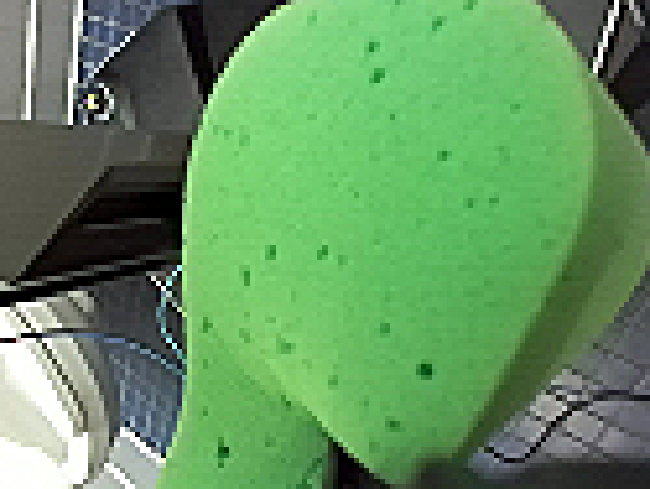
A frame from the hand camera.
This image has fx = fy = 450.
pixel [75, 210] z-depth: 22.6cm
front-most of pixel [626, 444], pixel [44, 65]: pixel [626, 444]
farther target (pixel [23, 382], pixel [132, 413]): pixel [132, 413]
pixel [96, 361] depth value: 71.2cm
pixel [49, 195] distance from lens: 21.4cm
